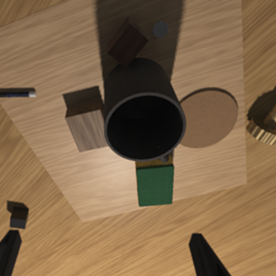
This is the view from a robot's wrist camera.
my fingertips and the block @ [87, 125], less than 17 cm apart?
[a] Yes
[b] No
[b]
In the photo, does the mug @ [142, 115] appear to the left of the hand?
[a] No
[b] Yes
[a]
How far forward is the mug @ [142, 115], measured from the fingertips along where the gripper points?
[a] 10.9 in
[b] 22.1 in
[a]
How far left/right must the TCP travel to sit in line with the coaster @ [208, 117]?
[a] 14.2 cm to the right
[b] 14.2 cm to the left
[a]
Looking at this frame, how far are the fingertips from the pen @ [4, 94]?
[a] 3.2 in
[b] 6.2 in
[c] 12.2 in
[c]
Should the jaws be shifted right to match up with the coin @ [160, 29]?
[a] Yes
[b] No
[a]
